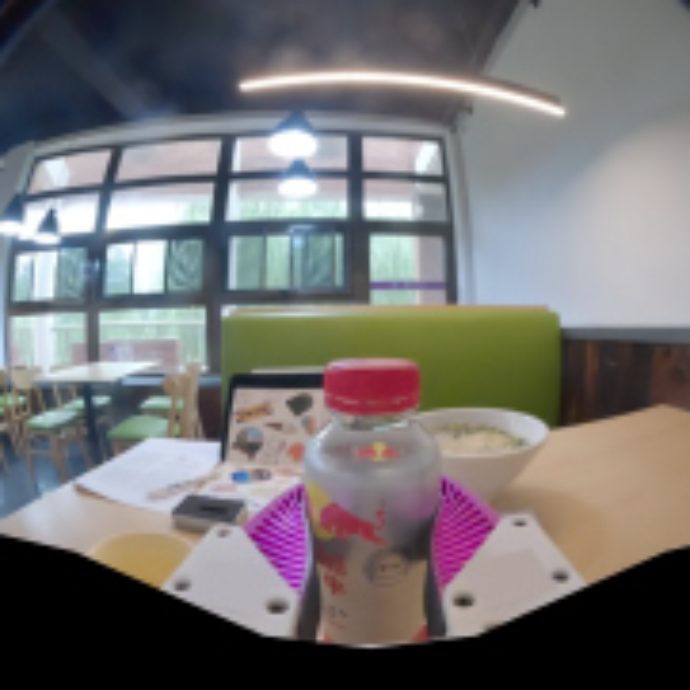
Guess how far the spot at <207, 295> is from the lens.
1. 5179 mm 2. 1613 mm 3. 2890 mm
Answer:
3
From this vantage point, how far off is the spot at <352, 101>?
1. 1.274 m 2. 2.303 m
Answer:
2
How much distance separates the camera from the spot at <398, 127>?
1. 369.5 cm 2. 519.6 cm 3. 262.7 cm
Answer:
3
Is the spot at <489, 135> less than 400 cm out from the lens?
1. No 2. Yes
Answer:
2
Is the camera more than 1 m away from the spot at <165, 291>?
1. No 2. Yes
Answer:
2
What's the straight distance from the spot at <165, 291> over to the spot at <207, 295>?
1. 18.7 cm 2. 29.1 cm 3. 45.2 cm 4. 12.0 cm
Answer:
3
